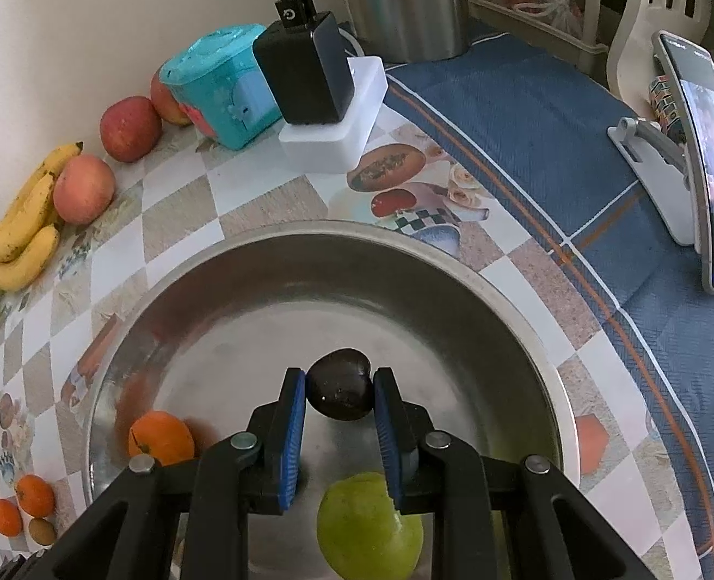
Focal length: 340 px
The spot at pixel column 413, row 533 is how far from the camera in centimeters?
9.2 centimeters.
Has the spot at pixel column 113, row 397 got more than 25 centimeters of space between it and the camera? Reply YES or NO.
NO.
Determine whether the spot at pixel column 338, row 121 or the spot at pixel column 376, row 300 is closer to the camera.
The spot at pixel column 376, row 300.
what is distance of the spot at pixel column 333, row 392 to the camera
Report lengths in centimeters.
11.3 centimeters.
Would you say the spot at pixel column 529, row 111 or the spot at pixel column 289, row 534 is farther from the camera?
The spot at pixel column 529, row 111.
